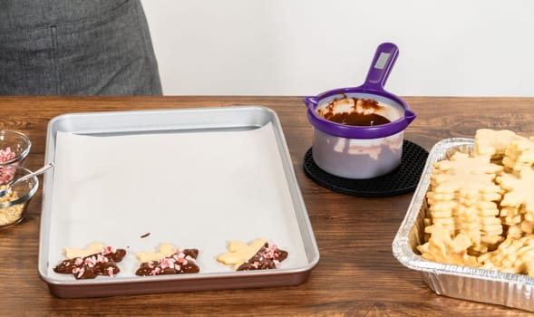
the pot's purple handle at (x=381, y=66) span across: 3 centimeters
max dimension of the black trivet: 15 centimeters
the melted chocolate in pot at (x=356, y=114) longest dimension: 10 centimeters
